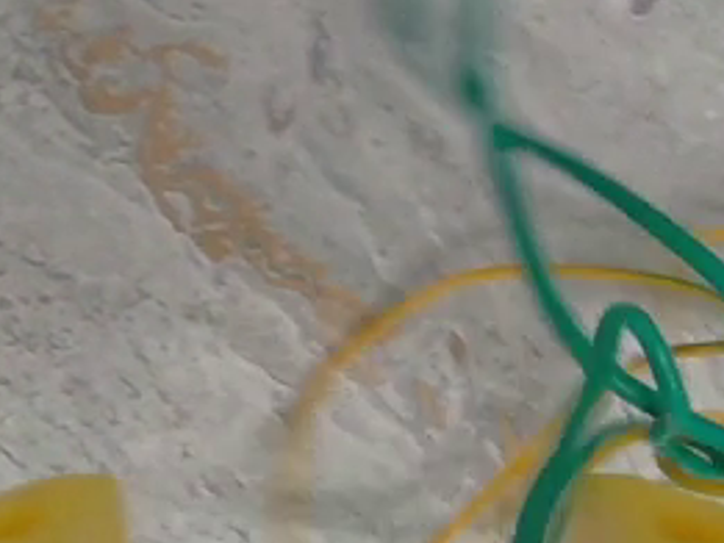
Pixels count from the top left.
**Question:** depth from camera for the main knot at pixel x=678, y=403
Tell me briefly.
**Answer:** The main knot at pixel x=678, y=403 is at a depth of 188 mm.

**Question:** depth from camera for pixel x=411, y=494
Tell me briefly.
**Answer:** Pixel x=411, y=494 is at a depth of 175 mm.

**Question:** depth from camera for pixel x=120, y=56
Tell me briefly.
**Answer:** Pixel x=120, y=56 is at a depth of 150 mm.

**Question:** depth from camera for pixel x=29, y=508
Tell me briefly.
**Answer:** Pixel x=29, y=508 is at a depth of 85 mm.

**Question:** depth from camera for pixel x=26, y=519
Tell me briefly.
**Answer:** Pixel x=26, y=519 is at a depth of 83 mm.

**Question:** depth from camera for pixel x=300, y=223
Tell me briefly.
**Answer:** Pixel x=300, y=223 is at a depth of 162 mm.

